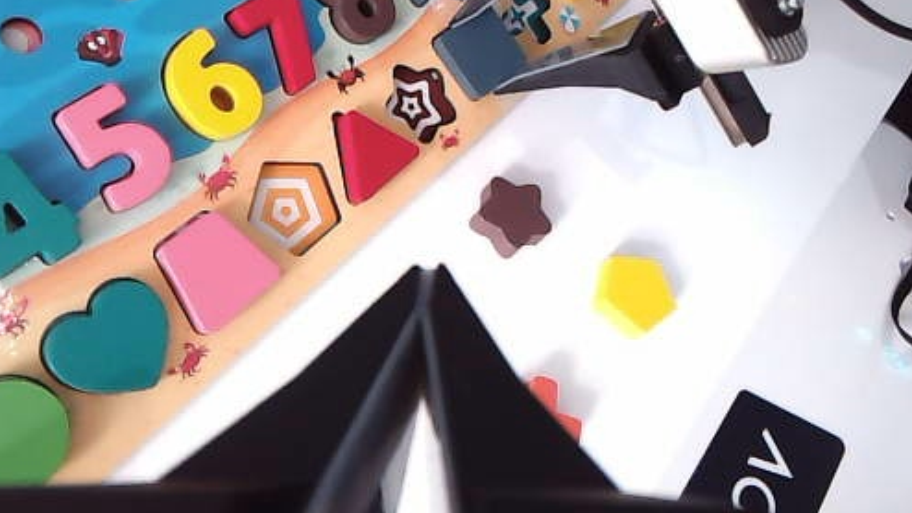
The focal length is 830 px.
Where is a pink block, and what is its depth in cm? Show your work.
Location: (216, 272)
Endpoints: (179, 229), (244, 307)
Size in the image = sqrt((244 - 179)^2 + (307 - 229)^2) = 102 px
Physical size: about 3.7 cm
Distance = focal length * physical size / size in the image = 830 * 3.7 / 102 = 30.1 cm
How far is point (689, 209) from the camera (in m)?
0.44
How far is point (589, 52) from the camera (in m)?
0.32
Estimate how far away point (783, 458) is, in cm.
44.4
